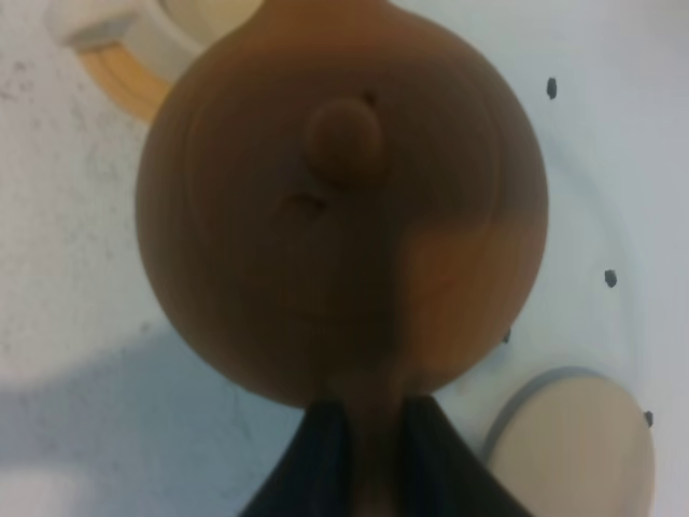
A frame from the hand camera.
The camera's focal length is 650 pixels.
Q1. How far from the camera would you say the brown teapot near [345, 206] is?
A1. about 142mm

Q2. Compute the depth of point [572, 372] in camera coordinates.
A2. about 299mm

Q3. Compute the depth of point [204, 477] in camera coordinates.
A3. about 213mm

